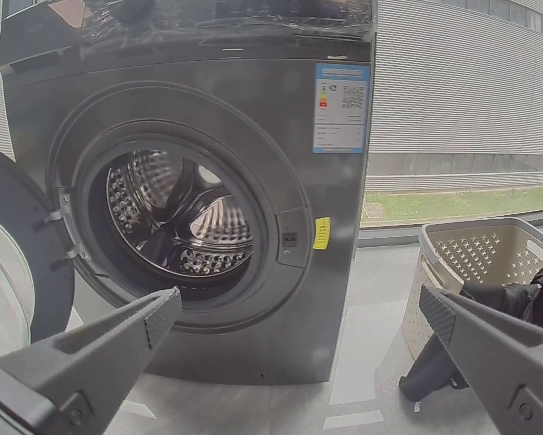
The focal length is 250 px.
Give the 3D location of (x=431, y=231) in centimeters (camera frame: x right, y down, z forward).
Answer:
(42.0, 5.1, 60.7)

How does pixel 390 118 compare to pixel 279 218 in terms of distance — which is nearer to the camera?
pixel 279 218

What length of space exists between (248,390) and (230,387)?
0.04 metres

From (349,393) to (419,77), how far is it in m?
1.10

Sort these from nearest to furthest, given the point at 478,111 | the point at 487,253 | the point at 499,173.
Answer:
the point at 487,253, the point at 478,111, the point at 499,173

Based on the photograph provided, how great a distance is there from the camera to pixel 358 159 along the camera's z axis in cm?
31.4

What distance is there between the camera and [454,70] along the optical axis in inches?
30.69

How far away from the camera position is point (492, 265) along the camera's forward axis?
0.65 meters

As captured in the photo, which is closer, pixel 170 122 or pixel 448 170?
pixel 170 122

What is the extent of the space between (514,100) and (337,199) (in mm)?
1273

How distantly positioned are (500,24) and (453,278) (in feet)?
3.81

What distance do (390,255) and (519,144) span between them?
92.0 cm

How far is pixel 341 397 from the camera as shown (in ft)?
1.90

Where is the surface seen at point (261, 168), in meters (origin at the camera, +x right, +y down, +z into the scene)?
(-0.014, -0.063, 0.333)

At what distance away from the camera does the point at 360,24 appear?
0.22m

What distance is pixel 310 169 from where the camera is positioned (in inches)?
12.75

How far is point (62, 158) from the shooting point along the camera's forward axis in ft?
1.11

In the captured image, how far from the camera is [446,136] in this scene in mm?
927

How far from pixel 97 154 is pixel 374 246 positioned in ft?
3.60

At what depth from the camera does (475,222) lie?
598 mm

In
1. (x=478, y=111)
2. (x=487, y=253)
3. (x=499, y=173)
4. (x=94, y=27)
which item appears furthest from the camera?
(x=499, y=173)

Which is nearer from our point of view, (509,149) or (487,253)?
(487,253)

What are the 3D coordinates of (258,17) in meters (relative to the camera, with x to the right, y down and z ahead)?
(-0.019, -0.215, 0.225)
